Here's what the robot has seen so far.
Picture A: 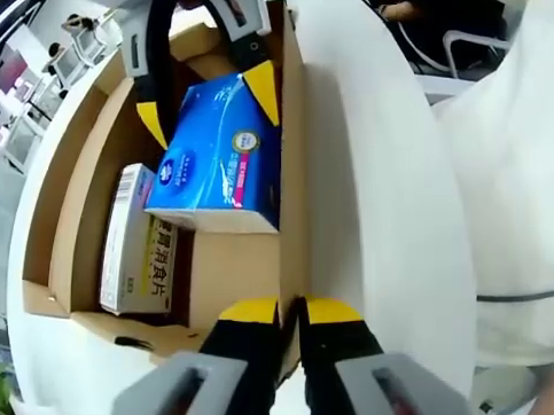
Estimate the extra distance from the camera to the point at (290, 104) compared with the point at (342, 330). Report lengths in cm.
Roughly 7 cm.
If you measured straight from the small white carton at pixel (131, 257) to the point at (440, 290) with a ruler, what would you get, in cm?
Roughly 23 cm.
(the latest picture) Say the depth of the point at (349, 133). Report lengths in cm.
Roughly 21 cm.
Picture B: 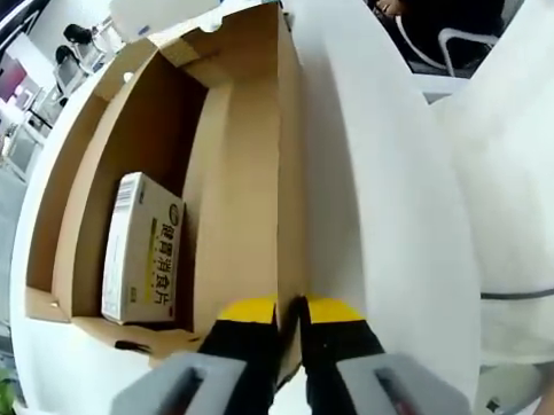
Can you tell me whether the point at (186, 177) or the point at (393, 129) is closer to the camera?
The point at (393, 129).
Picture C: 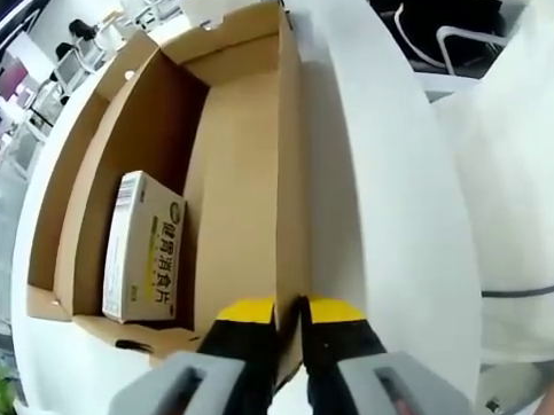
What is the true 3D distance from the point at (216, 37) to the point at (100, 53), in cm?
Roughly 382 cm.
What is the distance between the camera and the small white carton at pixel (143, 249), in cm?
Roughly 17 cm.
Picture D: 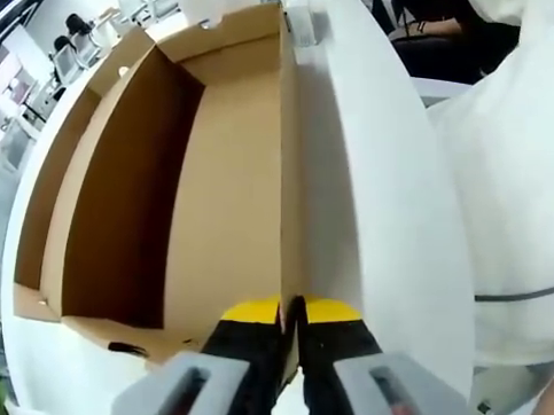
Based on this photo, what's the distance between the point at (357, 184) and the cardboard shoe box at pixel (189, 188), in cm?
Roughly 15 cm.
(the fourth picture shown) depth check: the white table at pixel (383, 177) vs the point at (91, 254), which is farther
The white table at pixel (383, 177).
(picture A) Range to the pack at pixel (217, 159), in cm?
Roughly 16 cm.
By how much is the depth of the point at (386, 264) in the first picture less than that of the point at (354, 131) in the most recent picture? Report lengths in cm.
4 cm.
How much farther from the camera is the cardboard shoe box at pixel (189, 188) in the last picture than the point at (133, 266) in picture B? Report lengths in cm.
6 cm.
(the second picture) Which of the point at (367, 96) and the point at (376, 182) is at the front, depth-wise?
The point at (376, 182).
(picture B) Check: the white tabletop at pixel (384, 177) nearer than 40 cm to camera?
Yep.
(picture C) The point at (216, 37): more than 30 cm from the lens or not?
Nope.
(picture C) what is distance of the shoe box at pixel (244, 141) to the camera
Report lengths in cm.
Roughly 24 cm.
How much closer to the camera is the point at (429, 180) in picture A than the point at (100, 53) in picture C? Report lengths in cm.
208 cm.
